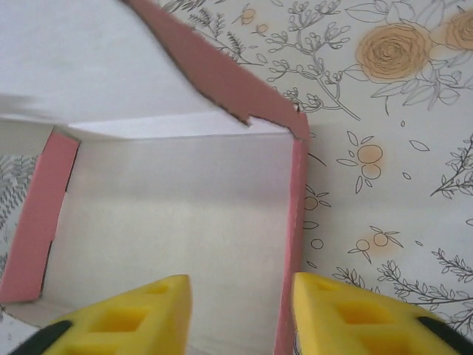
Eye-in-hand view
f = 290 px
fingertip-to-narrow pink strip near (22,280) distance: 8.0 inches.
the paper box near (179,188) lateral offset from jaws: 1.6 inches to the left.
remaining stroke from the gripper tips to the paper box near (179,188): 4.2 inches.
